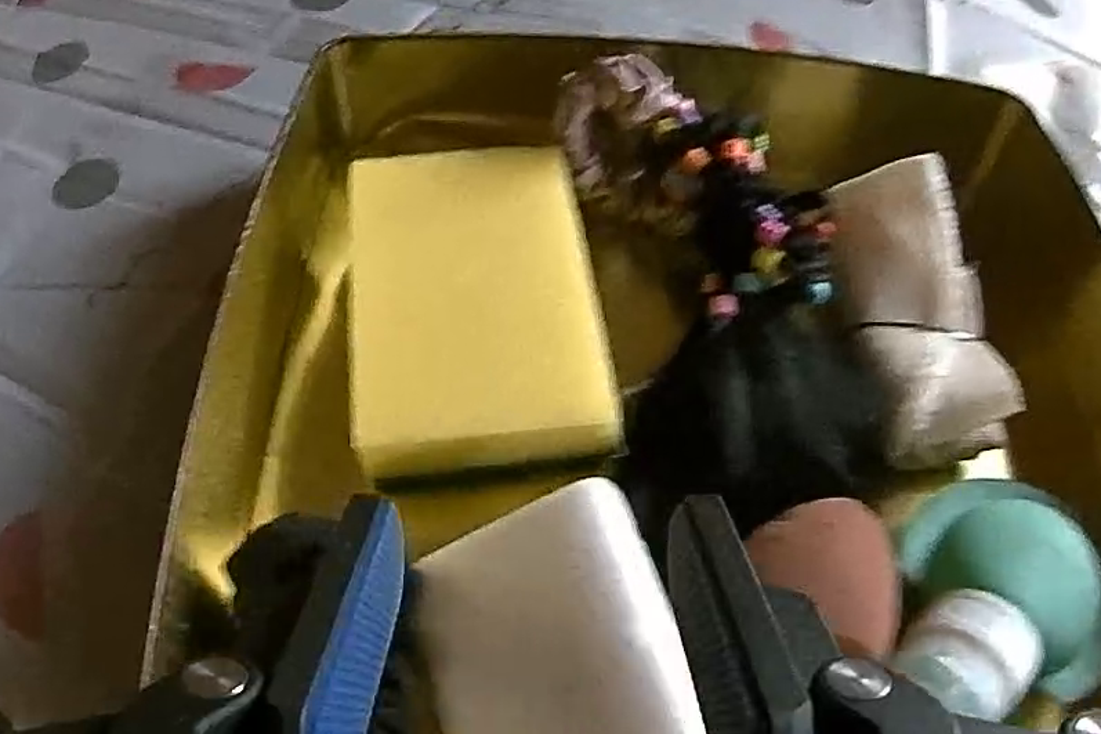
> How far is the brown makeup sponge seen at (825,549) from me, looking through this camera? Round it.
I'd say 19 centimetres.
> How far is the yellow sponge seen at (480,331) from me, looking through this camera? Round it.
I'd say 23 centimetres.
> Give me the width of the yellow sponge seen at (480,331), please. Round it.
That'd be about 7 centimetres.
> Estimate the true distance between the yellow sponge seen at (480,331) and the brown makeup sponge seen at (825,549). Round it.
It's about 11 centimetres.
